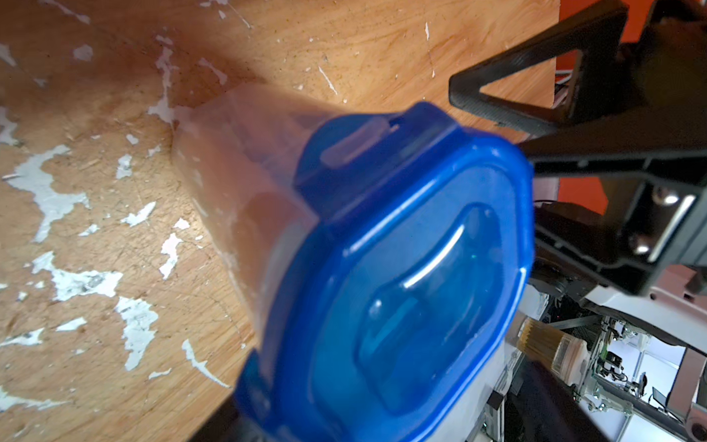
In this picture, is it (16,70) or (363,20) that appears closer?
(16,70)

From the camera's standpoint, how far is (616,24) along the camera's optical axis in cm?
12.8

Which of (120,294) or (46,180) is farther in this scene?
(120,294)

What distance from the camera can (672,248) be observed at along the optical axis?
100mm

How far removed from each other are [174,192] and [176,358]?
0.293 feet

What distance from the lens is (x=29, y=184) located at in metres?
0.15

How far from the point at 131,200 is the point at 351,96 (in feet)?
0.44

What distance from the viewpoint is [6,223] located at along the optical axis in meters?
0.15

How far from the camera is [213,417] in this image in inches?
3.27

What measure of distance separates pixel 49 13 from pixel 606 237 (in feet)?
0.72

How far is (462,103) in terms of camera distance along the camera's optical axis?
17.2cm

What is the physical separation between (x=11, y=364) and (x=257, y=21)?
173 millimetres

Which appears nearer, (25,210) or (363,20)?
(25,210)

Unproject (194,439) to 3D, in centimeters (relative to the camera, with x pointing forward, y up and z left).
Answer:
(7.7, -4.0, 3.1)

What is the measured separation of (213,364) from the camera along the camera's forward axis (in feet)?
0.74

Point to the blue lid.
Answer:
(416, 286)

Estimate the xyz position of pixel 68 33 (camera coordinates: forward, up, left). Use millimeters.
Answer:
(136, 66, 104)

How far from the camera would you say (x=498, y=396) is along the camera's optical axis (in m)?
0.72
